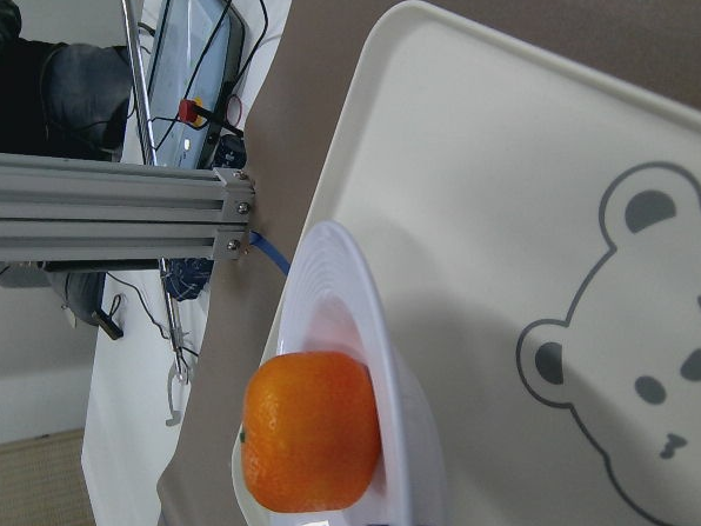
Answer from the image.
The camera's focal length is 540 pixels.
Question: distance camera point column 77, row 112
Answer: approximately 120.4 cm

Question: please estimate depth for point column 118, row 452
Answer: approximately 116.3 cm

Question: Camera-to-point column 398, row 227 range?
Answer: approximately 29.0 cm

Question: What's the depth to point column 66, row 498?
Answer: approximately 195.3 cm

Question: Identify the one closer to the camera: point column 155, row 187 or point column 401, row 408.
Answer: point column 401, row 408

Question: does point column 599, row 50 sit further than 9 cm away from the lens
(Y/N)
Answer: Y

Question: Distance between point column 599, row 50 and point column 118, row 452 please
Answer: approximately 122.6 cm

